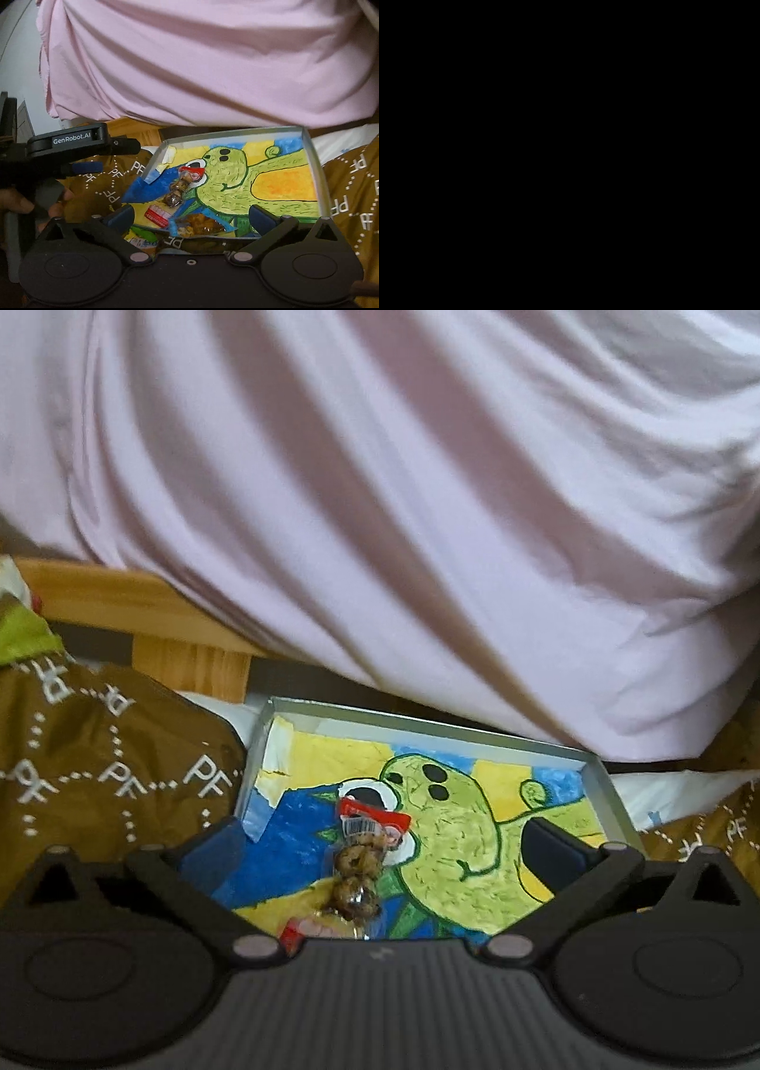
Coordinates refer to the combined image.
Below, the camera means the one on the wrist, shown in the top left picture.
So how far away from us is the shallow tray at (317, 165) in this picture in meters? No need to be exact. Return JSON.
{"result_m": 0.24}
Tell me which of the spot at (278, 75) and the blue pack at (201, 225) sits nearer to the lens. Return JSON.
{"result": "blue pack at (201, 225)"}
I need to know if the spot at (113, 42) is closer than 0.8 m to the camera. Return JSON.
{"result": true}
